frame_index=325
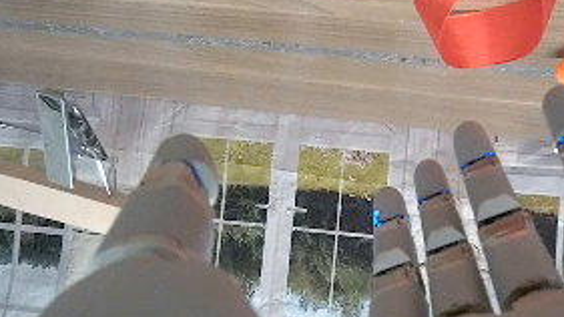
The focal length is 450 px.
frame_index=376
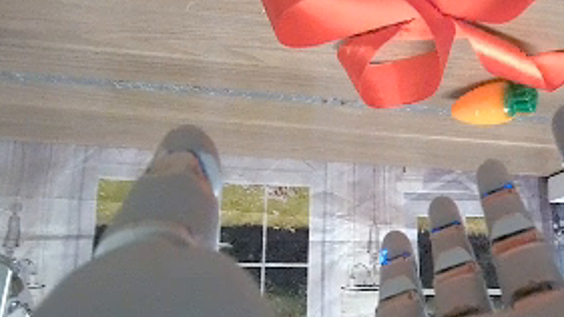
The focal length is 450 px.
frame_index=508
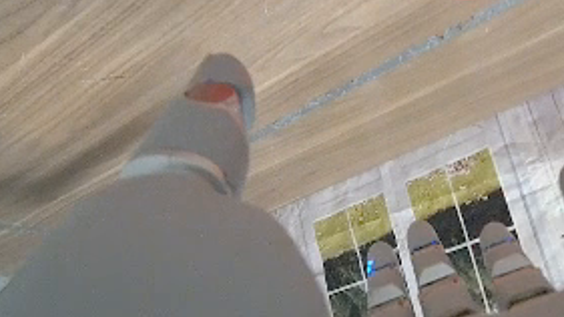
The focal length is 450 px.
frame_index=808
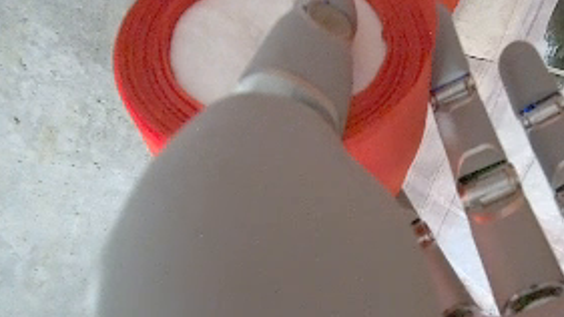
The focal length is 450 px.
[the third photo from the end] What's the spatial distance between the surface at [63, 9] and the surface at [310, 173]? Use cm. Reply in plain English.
About 45.2 centimeters, straight-line.
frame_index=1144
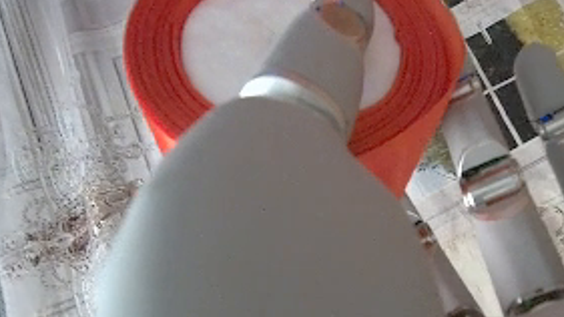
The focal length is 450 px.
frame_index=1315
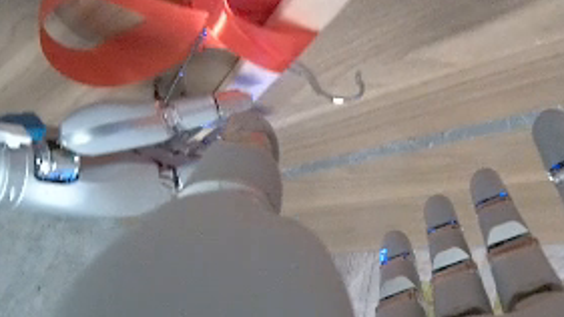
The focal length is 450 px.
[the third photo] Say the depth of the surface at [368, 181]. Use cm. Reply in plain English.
It's about 78.7 centimeters away.
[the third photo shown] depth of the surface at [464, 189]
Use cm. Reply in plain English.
Approximately 67.7 centimeters.
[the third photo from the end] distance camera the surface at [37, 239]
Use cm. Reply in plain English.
It's 98.0 centimeters away.
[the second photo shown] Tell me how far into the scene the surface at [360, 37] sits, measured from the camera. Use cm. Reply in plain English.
I'd estimate 39.3 centimeters.
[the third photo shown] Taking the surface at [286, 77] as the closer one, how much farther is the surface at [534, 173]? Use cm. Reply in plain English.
Roughly 11.5 centimeters farther from the camera.
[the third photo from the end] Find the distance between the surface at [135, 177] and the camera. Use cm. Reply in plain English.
Estimated at 100.5 centimeters.
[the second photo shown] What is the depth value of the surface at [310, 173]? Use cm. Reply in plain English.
It's about 78.9 centimeters away.
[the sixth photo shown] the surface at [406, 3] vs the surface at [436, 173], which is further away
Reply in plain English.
The surface at [436, 173] is further away.
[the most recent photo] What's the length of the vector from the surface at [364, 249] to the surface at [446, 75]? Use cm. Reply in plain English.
Straight line: 27.7 centimeters.
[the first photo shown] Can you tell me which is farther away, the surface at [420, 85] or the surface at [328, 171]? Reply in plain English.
The surface at [328, 171] is the farther one.
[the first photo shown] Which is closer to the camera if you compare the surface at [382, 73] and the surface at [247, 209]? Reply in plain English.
The surface at [382, 73] is closer.
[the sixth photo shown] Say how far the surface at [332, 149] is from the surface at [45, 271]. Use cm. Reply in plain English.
About 76.2 centimeters, straight-line.
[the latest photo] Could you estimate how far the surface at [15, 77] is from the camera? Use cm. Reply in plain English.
Roughly 41.9 centimeters from the viewpoint.
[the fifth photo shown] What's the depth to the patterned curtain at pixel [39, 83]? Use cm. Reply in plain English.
About 72.9 centimeters.
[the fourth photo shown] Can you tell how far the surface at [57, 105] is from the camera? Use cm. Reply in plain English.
The camera is 91.3 centimeters from the surface at [57, 105].
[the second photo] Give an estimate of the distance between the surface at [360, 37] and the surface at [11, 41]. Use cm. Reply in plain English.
approx 32.6 centimeters
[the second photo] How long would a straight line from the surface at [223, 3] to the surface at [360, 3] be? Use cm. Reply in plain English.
Somewhere around 10.7 centimeters.
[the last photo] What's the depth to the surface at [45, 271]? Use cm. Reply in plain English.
That's 92.9 centimeters.
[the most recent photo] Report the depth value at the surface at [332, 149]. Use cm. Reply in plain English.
Roughly 37.3 centimeters.
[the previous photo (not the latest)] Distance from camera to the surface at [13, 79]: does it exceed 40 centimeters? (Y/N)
Y
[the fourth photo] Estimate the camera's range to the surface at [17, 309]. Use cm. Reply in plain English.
Depth: 101.1 centimeters.
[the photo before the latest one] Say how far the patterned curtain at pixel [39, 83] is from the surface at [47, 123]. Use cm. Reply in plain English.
About 6.1 centimeters.
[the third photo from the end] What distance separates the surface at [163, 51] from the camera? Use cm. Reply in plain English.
Close to 12.6 centimeters.
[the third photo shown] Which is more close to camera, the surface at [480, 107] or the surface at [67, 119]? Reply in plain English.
The surface at [67, 119] is in front.
